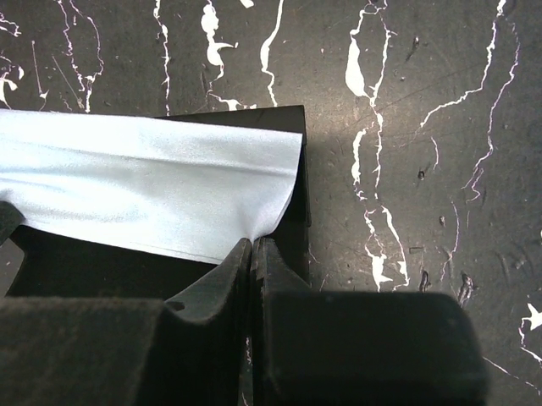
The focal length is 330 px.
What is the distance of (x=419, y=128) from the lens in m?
0.162

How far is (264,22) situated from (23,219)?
146 millimetres

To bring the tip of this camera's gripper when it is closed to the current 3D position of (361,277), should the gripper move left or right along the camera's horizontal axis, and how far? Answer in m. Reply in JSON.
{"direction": "right", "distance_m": 0.055}

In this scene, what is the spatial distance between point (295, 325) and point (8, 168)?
6.29 inches

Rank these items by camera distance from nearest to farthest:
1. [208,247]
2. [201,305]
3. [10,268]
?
1. [201,305]
2. [208,247]
3. [10,268]

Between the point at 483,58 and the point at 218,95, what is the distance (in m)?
0.128

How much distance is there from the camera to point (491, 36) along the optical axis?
0.154m

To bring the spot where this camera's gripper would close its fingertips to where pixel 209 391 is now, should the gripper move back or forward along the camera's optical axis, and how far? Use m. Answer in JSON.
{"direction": "back", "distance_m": 0.090}

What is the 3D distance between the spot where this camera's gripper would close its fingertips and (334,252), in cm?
4.9

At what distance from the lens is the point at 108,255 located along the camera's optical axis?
17.2 centimetres

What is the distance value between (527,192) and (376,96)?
3.50 inches

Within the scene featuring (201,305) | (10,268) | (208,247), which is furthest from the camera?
(10,268)

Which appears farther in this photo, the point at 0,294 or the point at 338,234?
the point at 0,294

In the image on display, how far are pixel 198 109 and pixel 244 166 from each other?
5.0cm

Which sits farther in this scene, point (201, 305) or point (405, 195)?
point (405, 195)

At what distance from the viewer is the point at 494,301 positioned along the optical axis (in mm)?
173

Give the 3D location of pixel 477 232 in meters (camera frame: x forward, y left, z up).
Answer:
(0.168, -0.104, -0.013)

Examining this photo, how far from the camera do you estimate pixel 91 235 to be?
158 mm

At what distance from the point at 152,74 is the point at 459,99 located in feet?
0.499

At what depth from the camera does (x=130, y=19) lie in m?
0.164

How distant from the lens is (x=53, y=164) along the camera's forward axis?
14.6 cm

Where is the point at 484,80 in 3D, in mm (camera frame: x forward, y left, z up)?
(157, -101, 60)

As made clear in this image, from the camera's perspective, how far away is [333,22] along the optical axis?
0.518 feet

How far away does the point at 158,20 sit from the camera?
6.44 inches

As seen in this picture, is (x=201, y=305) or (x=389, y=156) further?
(x=389, y=156)

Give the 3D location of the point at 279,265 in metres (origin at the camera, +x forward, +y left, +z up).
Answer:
(0.106, -0.003, -0.019)

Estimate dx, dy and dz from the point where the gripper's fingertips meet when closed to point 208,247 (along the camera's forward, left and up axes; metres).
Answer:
(0.007, 0.021, -0.003)
